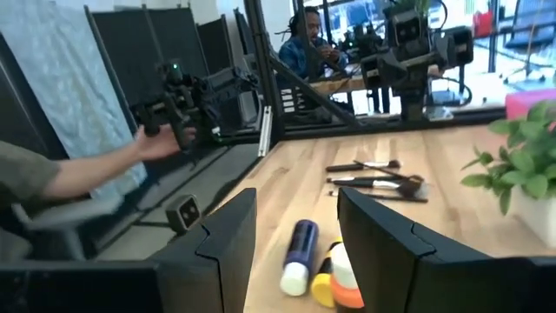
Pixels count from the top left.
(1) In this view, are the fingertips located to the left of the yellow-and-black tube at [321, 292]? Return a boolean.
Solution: True
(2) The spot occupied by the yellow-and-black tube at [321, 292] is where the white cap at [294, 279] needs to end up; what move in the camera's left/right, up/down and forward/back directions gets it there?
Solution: 26 millimetres right / 6 millimetres down / 15 millimetres back
